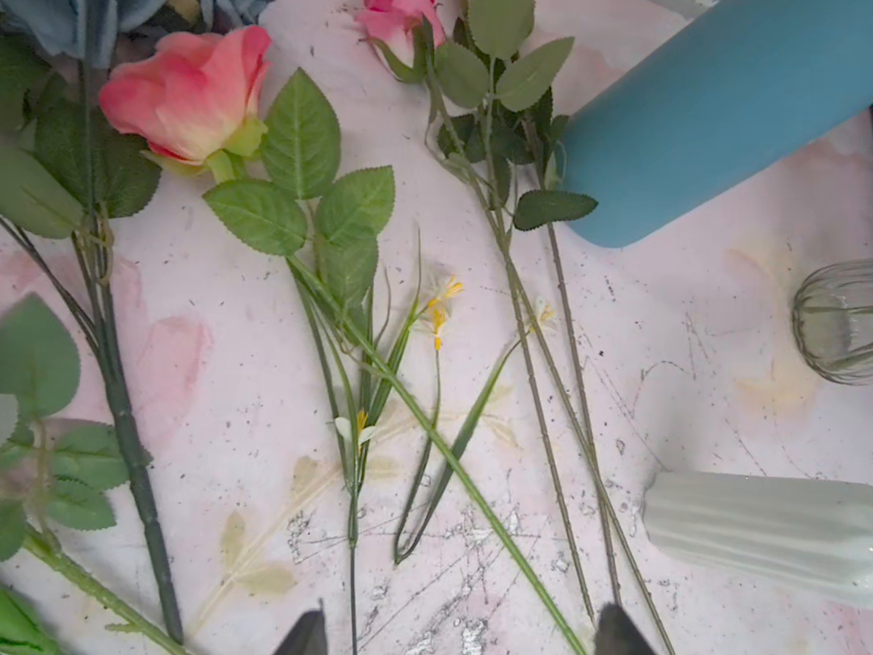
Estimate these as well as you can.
Which edge of the blue vase at (x=805, y=47), left or right as the camera sees it, should a person grab to hold it at the end farthest from the gripper? -> right
Working up from the photo's lower edge, would the white ribbed vase at (x=858, y=545) be met later than the blue vase at (x=805, y=47)? -> no
